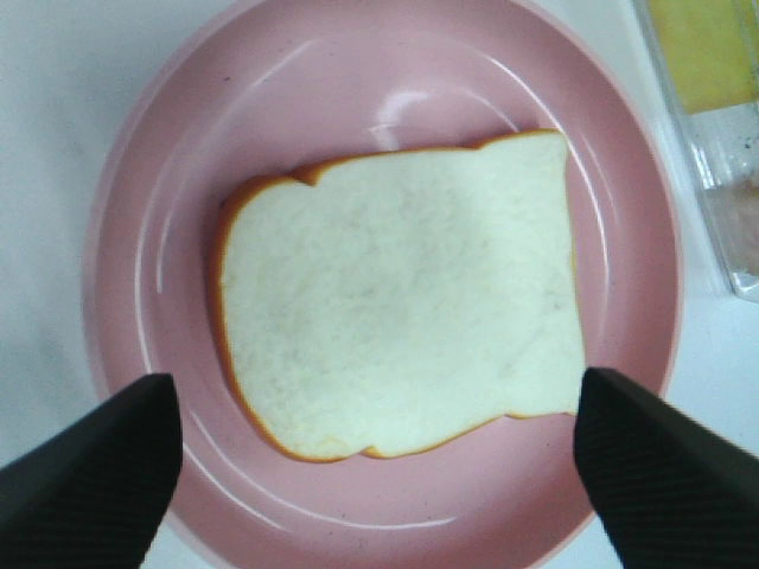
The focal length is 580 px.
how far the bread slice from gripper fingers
About 7.0 cm
